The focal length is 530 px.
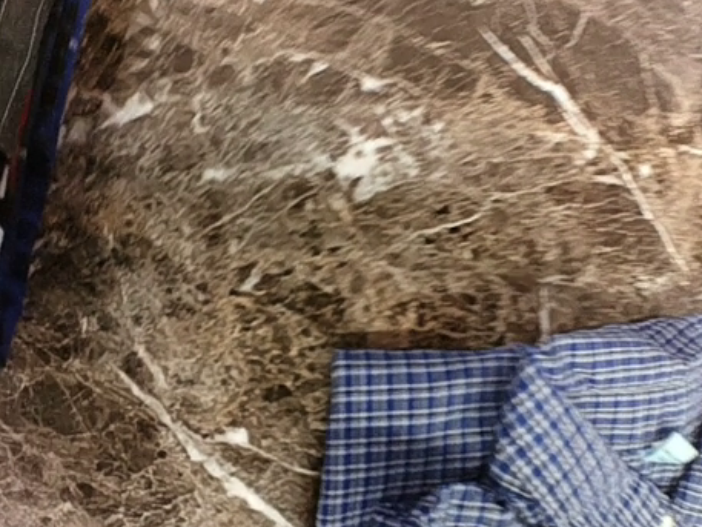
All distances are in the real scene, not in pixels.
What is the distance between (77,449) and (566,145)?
244 millimetres

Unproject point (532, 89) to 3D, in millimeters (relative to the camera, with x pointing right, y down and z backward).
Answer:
(85, -83, -231)

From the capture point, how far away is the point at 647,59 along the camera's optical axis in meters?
0.26

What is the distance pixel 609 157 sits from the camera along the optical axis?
9.51 inches

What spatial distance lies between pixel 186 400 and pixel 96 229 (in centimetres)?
6.7

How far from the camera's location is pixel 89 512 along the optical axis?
0.16 m

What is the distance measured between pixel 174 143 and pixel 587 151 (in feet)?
0.62

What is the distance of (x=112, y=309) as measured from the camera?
0.555ft

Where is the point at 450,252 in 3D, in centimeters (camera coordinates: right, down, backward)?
(4.0, -0.4, -20.8)

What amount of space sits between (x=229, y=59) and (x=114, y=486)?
163 mm

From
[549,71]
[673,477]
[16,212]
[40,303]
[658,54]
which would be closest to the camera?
[16,212]

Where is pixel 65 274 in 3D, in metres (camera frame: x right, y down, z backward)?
(-0.099, 0.003, -0.165)

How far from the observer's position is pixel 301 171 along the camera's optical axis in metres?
0.19

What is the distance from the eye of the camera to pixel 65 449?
15.8cm

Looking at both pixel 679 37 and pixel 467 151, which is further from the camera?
pixel 679 37

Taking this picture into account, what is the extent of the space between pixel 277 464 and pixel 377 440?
0.04 m

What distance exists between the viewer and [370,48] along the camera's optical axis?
0.21 metres

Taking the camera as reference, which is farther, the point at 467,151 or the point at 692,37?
the point at 692,37

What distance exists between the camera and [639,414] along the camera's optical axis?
0.19m

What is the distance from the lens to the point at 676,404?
19.4cm

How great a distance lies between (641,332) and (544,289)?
5.3cm

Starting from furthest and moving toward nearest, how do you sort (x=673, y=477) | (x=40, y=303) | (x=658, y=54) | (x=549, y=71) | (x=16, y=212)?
1. (x=658, y=54)
2. (x=549, y=71)
3. (x=673, y=477)
4. (x=40, y=303)
5. (x=16, y=212)

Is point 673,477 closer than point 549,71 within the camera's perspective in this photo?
Yes
